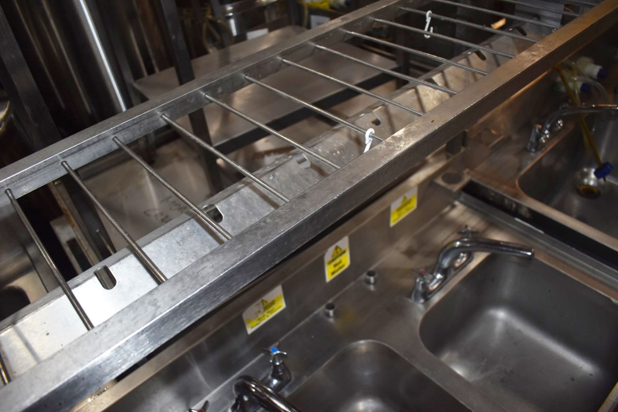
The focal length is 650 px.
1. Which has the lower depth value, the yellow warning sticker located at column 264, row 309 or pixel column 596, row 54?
That's the yellow warning sticker located at column 264, row 309.
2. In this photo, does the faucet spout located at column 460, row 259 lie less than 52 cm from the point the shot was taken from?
nope
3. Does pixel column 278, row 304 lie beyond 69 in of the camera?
nope
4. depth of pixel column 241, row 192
The camera is 85 cm from pixel column 241, row 192.
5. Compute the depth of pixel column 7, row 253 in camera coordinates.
About 111 cm from the camera.
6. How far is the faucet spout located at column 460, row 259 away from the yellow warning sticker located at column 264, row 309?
Around 40 cm, point to point.
